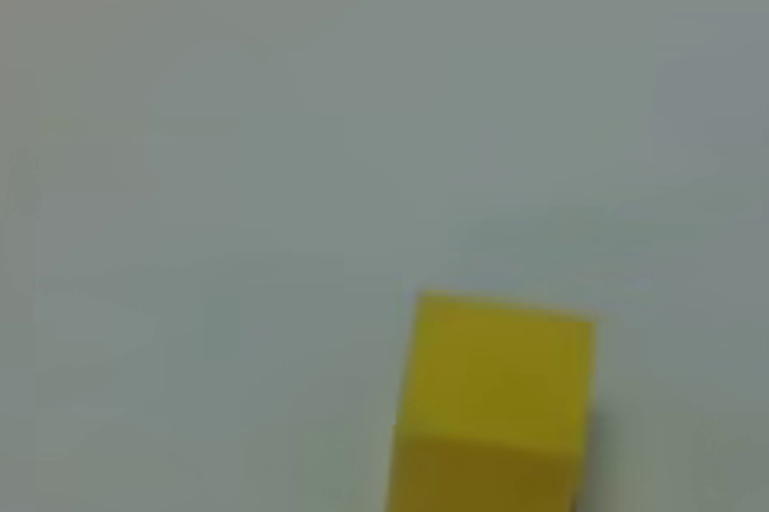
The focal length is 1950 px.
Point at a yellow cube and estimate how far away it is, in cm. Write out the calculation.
Location: (487, 423)
Opposite edges: (397, 413), (587, 442)
Size in the image = √((587 − 397)² + (442 − 413)²) = 192 px
Physical size ≈ 4.1 cm
Distance from the camera = focal length × physical size ÷ size in the image = 1950 × 4.1 ÷ 192 = 41.6 cm
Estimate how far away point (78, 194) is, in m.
0.493
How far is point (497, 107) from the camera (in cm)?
53.0
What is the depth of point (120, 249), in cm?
48.3
